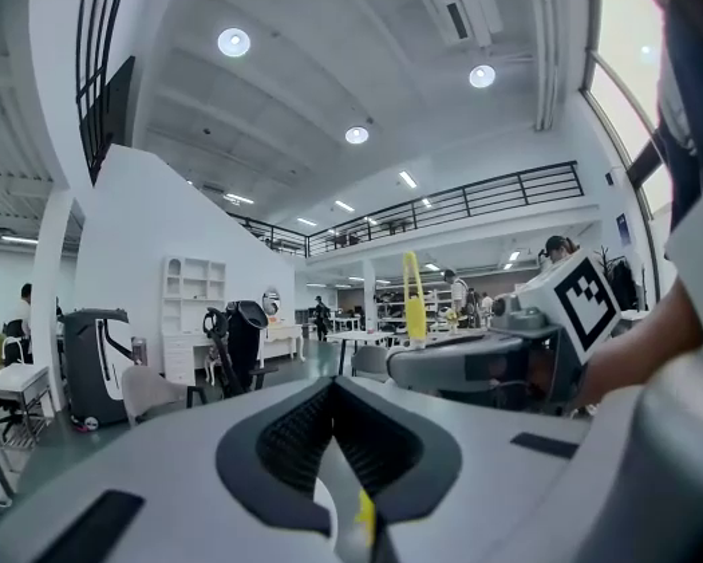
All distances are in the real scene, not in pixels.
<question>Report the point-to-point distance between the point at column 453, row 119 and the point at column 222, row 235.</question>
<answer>Just about 5.97 meters.</answer>
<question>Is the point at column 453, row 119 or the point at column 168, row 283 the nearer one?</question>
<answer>It looks like the point at column 168, row 283 is nearer.</answer>
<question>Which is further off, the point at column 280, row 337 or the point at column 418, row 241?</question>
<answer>The point at column 418, row 241, I'd say.</answer>
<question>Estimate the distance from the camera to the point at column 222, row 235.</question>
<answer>About 3.09 meters from the camera.</answer>
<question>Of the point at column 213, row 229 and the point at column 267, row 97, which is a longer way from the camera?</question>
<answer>It's the point at column 267, row 97.</answer>
